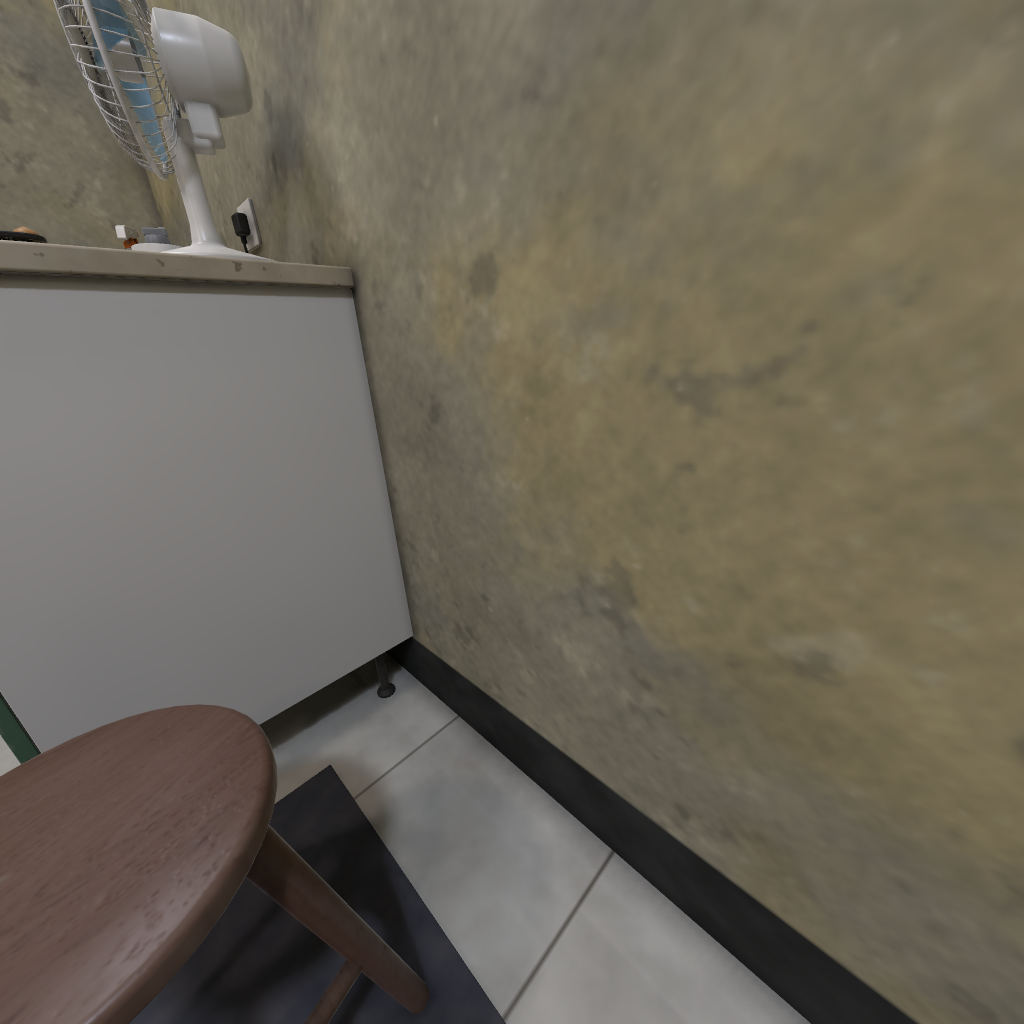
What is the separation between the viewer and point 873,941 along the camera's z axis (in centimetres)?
41.0

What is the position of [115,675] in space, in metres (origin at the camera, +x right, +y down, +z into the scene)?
(-0.567, 0.234, 0.597)

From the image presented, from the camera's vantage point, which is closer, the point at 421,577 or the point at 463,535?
the point at 463,535

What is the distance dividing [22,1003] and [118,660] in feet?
1.467

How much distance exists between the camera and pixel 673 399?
385 mm

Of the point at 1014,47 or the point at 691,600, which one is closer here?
the point at 1014,47

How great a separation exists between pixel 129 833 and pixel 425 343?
608 mm

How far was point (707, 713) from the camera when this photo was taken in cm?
46.5

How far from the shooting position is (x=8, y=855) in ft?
1.073

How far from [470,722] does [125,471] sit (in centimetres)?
75.1

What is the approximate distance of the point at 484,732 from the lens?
0.873 m

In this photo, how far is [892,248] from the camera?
261mm

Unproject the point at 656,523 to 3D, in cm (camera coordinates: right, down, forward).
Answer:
(15.1, 1.2, 43.7)

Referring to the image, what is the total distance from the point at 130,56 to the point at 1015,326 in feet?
3.279

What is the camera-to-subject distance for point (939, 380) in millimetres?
264

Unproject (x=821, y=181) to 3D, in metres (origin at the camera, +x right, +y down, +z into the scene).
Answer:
(0.203, -0.217, 0.274)

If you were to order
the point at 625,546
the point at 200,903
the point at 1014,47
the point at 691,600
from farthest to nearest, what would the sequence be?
1. the point at 625,546
2. the point at 691,600
3. the point at 200,903
4. the point at 1014,47

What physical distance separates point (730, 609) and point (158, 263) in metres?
0.781

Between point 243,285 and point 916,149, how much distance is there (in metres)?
0.727

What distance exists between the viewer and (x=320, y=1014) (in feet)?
1.369

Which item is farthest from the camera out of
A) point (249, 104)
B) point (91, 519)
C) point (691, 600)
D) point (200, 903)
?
point (249, 104)

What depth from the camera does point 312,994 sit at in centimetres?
54.1

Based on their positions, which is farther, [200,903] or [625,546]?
[625,546]
